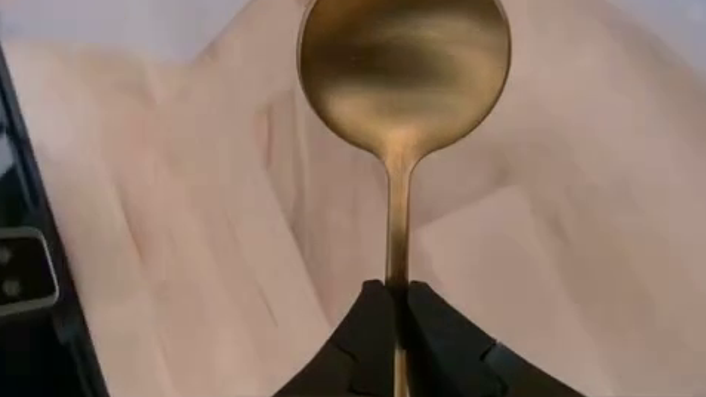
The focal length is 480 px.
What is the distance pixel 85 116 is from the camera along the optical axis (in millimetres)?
275

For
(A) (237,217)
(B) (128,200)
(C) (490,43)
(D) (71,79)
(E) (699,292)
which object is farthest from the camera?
(D) (71,79)

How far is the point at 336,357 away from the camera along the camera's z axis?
2.67 inches

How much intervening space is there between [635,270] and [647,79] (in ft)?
0.199

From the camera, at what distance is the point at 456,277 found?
17.7 centimetres

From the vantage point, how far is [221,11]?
22.7 cm

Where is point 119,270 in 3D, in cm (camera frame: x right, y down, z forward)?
(-12.8, 4.0, 26.2)

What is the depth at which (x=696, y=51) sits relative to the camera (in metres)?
0.144

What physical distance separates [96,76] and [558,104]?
241mm

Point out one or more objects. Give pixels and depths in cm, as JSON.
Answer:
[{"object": "gold spoon", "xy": [403, 51], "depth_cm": 10.0}]

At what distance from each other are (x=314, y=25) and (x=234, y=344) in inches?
6.68

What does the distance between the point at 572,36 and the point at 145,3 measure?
208 mm

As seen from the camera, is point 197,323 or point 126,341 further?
point 126,341

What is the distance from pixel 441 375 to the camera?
0.236 feet

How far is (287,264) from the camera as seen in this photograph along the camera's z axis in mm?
212

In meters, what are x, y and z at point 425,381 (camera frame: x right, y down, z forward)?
(0.013, 0.032, 0.081)

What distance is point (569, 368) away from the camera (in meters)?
0.159

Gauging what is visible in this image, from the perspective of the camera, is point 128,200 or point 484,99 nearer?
point 484,99
